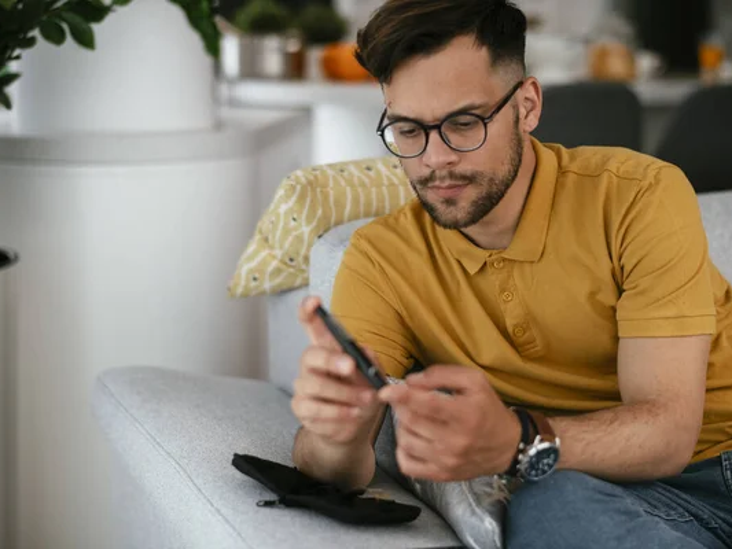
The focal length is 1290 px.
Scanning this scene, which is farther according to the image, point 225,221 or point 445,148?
point 225,221

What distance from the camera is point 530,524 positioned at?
1517mm

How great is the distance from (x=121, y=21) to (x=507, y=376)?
1.30 metres

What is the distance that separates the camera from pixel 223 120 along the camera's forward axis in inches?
124

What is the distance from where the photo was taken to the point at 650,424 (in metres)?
1.59

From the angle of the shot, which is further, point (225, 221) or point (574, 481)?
point (225, 221)

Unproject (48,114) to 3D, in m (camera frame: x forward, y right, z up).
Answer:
(2.69, -0.66, 0.33)

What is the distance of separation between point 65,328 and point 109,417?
0.54 meters

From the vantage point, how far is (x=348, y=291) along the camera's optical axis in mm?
1828

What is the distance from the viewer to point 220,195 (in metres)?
2.73

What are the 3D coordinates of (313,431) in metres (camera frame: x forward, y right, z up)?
(1.59, -0.06, -0.19)

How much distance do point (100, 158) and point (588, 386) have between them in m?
1.23

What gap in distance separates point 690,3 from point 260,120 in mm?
4063

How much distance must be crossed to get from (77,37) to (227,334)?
0.74 meters

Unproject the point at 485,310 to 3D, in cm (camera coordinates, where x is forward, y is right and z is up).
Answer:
(180, 17, -5)

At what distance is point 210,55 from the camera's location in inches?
105

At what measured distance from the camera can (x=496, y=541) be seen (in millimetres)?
1555

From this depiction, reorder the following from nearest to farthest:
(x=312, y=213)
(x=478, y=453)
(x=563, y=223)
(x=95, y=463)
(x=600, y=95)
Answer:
1. (x=478, y=453)
2. (x=563, y=223)
3. (x=312, y=213)
4. (x=95, y=463)
5. (x=600, y=95)

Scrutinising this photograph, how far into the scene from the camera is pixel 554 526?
1.49m

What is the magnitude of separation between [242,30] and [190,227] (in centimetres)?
231

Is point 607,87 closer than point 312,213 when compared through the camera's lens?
No

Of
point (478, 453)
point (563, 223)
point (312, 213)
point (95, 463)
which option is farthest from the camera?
point (95, 463)

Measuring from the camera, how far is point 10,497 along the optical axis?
99.9 inches
